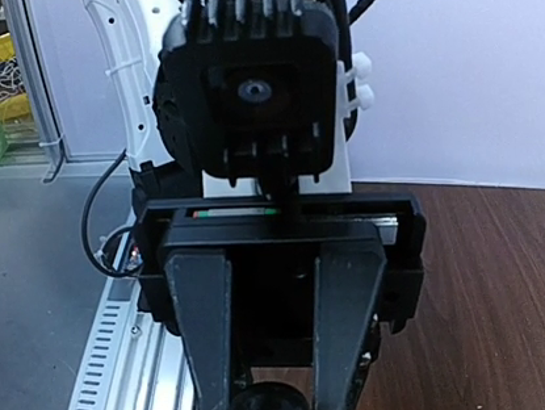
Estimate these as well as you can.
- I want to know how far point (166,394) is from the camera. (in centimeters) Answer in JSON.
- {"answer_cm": 40.7}
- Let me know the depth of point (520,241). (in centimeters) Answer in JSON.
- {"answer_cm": 57.4}
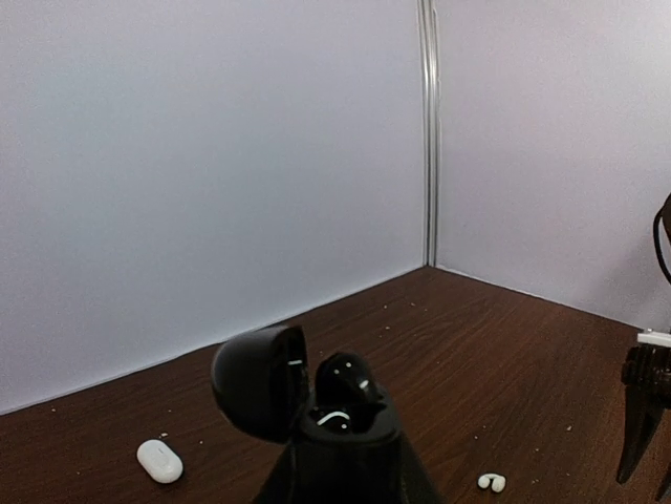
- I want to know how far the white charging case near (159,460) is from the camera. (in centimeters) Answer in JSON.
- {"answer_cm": 30.4}
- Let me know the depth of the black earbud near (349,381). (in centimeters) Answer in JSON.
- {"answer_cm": 7.4}
